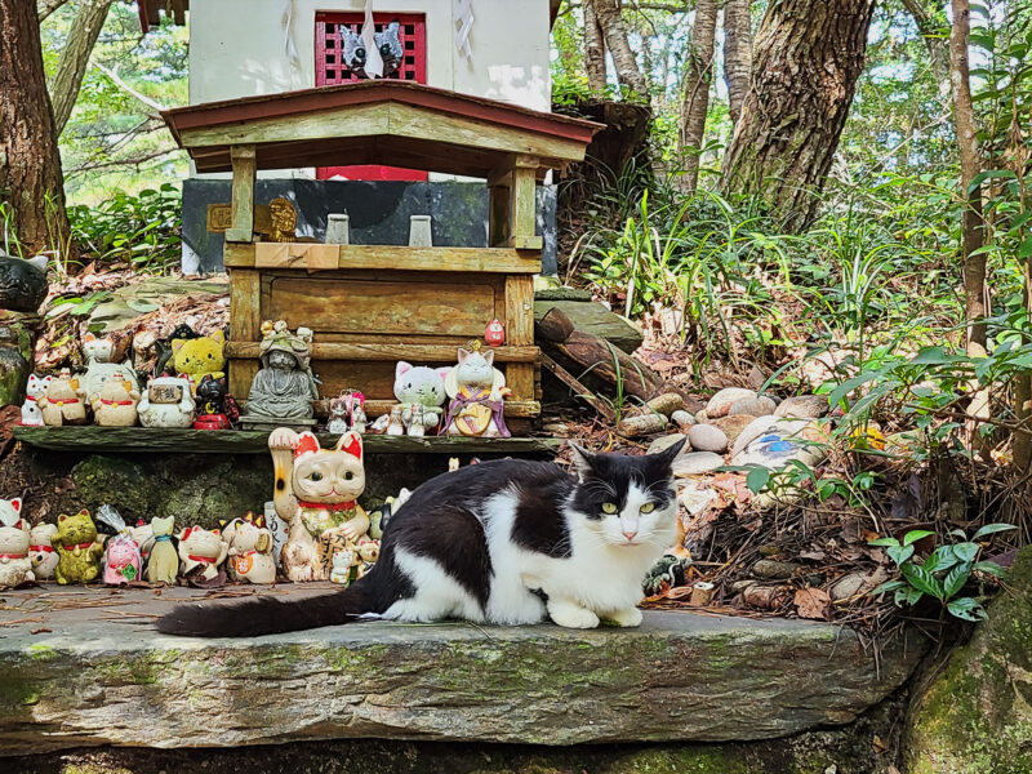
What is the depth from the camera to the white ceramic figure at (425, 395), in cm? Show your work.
Edges: (426, 366), (426, 430)
True size parallel to the image plane ≈ 27.7 cm
Size in the image = 430 - 366 = 64 px
Focal length ≈ 950 px
Depth = focal length * true size / size in the image = 950 * 27.7 / 64 = 411.2 cm
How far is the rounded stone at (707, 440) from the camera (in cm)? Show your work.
Edges: (687, 438), (727, 438)
True size parallel to the image plane ≈ 18.2 cm
Size in the image = 727 - 687 = 40 px
Depth = focal length * true size / size in the image = 950 * 18.2 / 40 = 432.2 cm
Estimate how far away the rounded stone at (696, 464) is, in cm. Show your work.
Edges: (673, 467), (724, 460)
True size parallel to the image plane ≈ 22.5 cm
Size in the image = sqrt((724 - 673)^2 + (467 - 460)^2) = 51 px
Depth = focal length * true size / size in the image = 950 * 22.5 / 51 = 419.1 cm
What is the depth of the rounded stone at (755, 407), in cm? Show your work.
Edges: (730, 408), (777, 405)
True size parallel to the image plane ≈ 22.6 cm
Size in the image = sqrt((777 - 730)^2 + (408 - 405)^2) = 47 px
Depth = focal length * true size / size in the image = 950 * 22.6 / 47 = 456.8 cm
